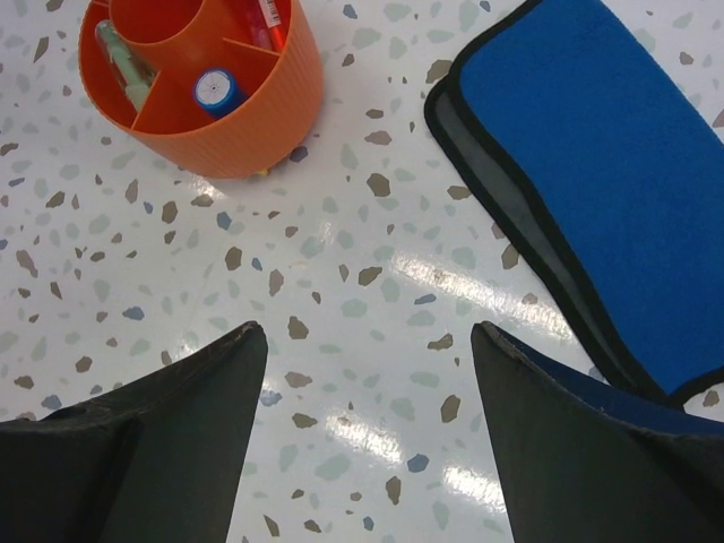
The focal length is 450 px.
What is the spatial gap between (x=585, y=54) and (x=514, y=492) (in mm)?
327

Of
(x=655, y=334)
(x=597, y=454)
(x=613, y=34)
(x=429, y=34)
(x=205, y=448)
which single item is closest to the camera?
(x=597, y=454)

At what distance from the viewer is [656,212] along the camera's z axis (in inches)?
12.04

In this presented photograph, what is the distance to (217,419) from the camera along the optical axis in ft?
0.349

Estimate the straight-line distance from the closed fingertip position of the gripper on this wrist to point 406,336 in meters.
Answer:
0.185

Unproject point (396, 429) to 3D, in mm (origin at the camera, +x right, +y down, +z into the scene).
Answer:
(19, 110, 325)

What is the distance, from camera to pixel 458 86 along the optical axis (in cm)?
33.4

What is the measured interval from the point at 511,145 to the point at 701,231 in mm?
141

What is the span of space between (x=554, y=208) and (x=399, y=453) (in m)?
0.209

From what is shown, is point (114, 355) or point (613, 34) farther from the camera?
point (114, 355)

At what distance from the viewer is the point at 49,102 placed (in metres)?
0.400

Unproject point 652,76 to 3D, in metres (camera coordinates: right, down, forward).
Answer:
(0.200, -0.144, 0.313)

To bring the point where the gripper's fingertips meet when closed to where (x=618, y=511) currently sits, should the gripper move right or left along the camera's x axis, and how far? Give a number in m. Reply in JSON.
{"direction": "right", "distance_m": 0.038}

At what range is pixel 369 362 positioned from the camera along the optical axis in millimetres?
333

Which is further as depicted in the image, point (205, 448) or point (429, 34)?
point (429, 34)

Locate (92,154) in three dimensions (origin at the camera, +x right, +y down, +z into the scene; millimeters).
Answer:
(-245, -109, 387)

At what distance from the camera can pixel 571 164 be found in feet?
1.048

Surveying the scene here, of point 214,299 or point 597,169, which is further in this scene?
point 214,299

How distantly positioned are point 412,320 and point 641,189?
186 millimetres

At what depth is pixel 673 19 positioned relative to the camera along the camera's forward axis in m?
0.326

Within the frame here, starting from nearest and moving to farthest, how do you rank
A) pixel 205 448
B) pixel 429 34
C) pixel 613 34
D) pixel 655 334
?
1. pixel 205 448
2. pixel 655 334
3. pixel 613 34
4. pixel 429 34

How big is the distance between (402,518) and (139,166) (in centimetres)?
35.3

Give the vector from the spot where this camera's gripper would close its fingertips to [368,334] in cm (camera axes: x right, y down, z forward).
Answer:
(-0.1, 2.4, 18.6)

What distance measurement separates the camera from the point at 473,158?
13.12 inches

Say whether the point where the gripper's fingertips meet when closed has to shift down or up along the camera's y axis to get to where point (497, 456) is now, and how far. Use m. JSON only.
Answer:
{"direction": "down", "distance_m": 0.032}

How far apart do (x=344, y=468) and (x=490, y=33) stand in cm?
34.3

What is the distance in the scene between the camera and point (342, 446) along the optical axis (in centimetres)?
32.9
